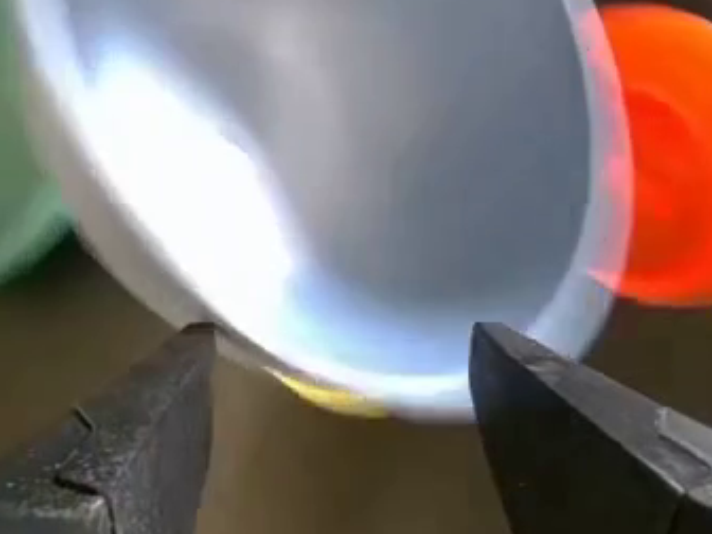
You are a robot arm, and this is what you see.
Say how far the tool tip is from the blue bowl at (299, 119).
About 10 centimeters from the blue bowl at (299, 119).

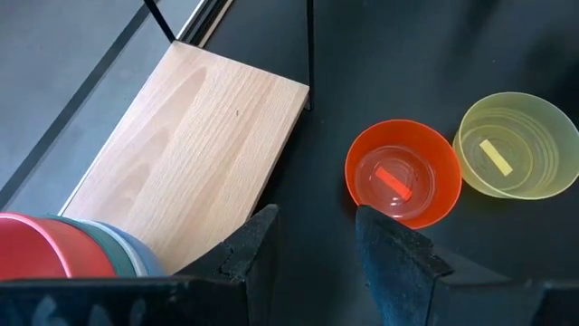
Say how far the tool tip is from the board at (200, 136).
About 26 centimeters from the board.

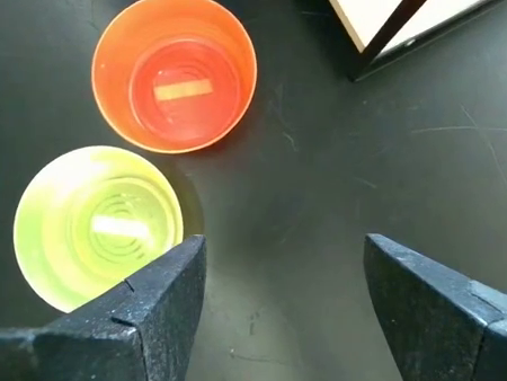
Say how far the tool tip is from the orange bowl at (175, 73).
About 24 centimeters from the orange bowl at (175, 73).

